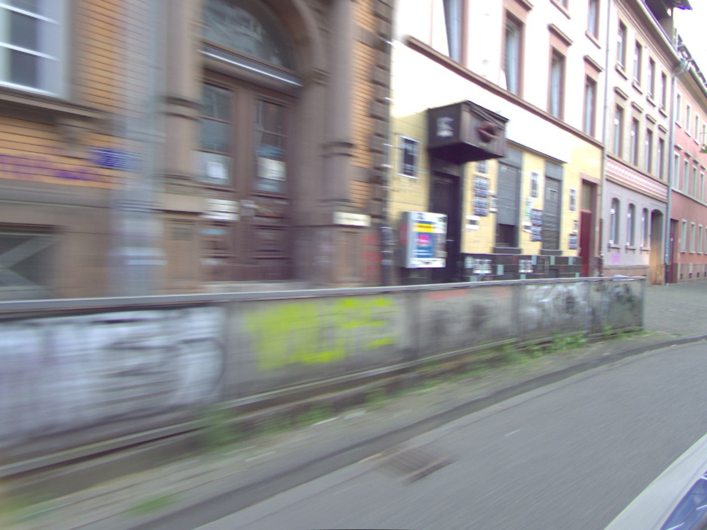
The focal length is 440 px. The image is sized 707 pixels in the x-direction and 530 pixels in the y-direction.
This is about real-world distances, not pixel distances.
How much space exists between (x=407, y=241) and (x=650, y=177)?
17610 mm

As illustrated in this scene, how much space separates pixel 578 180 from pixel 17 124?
48.0 ft

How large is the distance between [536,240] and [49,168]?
450 inches

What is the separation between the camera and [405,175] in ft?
28.1

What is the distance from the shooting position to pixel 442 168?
367 inches

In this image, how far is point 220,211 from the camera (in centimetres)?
658

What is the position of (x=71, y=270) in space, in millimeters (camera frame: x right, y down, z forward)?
(-2949, 51, 4654)

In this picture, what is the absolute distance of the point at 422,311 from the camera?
180 inches

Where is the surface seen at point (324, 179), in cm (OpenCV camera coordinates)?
(-47, -133, 712)

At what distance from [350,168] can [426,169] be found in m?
2.54

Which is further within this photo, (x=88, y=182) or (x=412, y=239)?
(x=412, y=239)

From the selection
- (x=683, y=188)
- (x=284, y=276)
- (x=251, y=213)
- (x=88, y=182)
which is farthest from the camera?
(x=683, y=188)

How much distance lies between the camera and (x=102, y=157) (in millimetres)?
5056

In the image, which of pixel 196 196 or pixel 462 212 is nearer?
pixel 196 196

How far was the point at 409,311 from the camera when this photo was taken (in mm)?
4406

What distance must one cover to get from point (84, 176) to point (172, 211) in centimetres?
100

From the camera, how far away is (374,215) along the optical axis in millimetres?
8025

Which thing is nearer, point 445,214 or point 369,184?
point 369,184

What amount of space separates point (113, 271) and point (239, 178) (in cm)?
241

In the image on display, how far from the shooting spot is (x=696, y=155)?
26197 mm

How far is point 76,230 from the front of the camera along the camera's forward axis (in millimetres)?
4654

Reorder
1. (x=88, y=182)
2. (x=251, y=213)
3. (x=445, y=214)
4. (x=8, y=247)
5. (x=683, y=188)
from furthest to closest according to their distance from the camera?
(x=683, y=188) > (x=445, y=214) > (x=251, y=213) > (x=88, y=182) > (x=8, y=247)

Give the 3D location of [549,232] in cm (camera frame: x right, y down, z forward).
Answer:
(589, -94, 1304)
